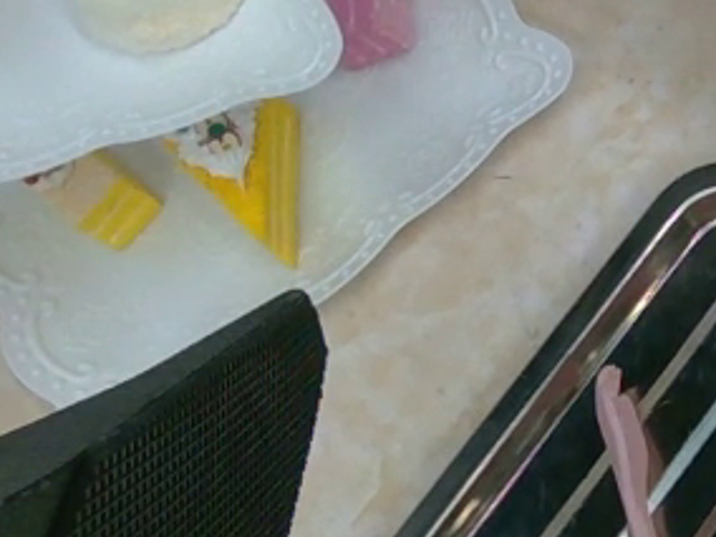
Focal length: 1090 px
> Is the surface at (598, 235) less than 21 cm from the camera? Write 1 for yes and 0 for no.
0
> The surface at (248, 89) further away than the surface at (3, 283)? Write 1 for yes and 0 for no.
0
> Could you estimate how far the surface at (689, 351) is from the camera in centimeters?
39 cm.
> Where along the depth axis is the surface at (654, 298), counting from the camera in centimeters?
40 cm.
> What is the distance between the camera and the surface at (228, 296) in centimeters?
47 cm.
